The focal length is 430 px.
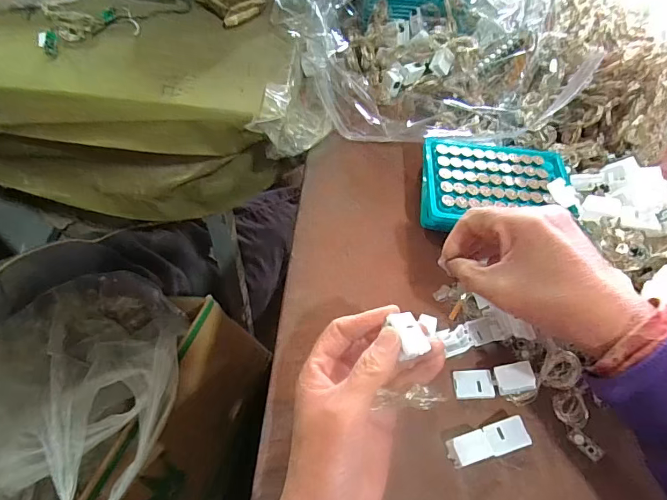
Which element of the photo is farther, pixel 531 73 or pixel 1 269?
pixel 1 269

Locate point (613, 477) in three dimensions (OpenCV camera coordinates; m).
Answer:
(0.192, 0.157, 0.298)

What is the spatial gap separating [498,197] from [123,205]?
0.447 metres

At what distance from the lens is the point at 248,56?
456 mm

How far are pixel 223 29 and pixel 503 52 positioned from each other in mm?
315

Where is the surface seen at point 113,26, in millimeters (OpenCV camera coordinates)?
(-239, -243, 470)

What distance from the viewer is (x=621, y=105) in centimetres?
42.0

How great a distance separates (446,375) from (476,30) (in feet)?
1.459

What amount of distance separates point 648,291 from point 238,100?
368mm

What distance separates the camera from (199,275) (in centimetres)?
82.2

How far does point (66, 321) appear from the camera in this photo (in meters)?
0.610

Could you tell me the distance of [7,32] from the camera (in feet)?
1.490

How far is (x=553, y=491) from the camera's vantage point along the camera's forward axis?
0.281 m

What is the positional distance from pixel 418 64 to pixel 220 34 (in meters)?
0.221

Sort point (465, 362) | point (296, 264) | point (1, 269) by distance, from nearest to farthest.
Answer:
point (465, 362), point (296, 264), point (1, 269)

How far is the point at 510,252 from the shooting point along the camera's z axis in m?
0.265

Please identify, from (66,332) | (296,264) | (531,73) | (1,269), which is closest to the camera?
(296,264)

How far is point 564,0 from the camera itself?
0.450m

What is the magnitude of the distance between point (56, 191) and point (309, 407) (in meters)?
0.477

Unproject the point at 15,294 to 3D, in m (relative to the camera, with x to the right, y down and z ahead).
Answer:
(-0.491, 0.069, 0.669)

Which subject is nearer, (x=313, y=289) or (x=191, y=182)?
(x=313, y=289)

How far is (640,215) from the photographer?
340 millimetres

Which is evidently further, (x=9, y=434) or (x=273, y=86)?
(x=9, y=434)
